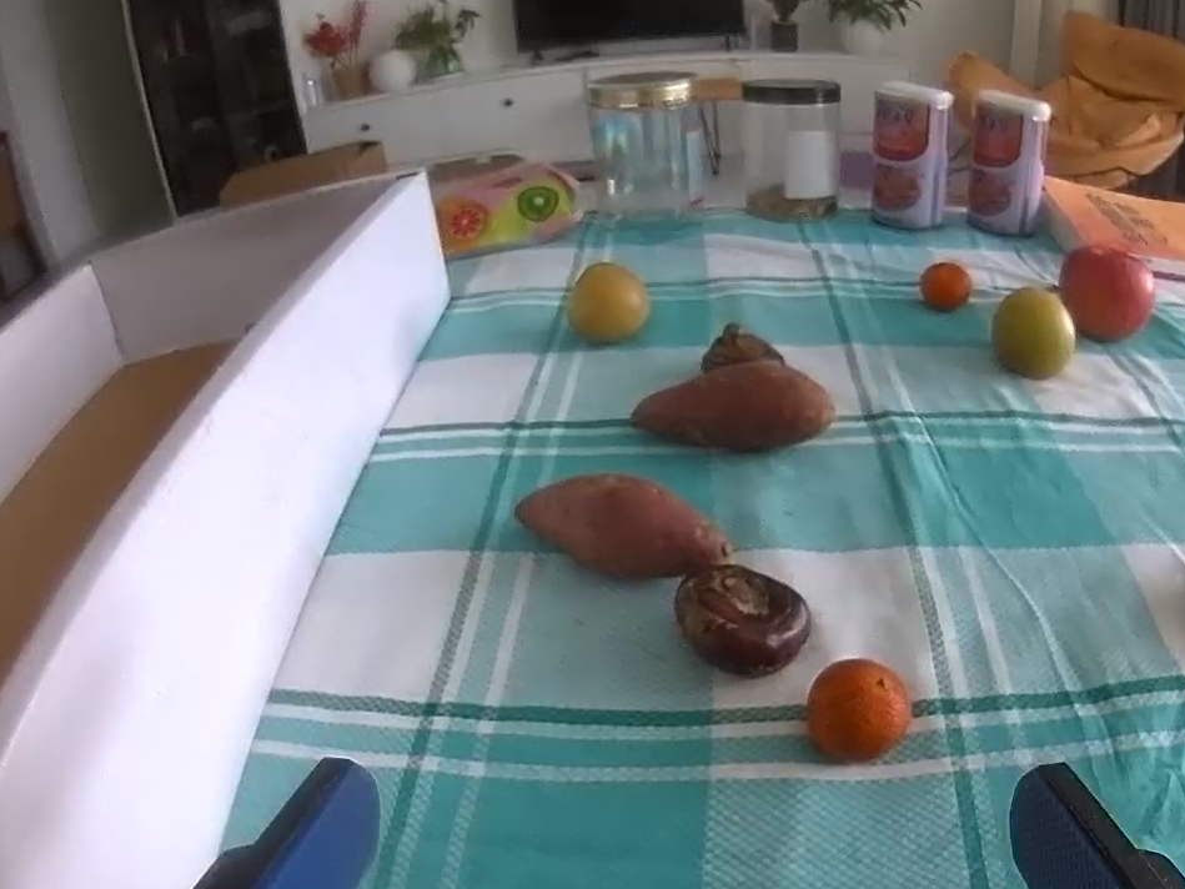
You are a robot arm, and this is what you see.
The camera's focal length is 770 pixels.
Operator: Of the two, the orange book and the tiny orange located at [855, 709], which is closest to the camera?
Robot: tiny orange
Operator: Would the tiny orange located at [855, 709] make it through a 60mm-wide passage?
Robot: yes
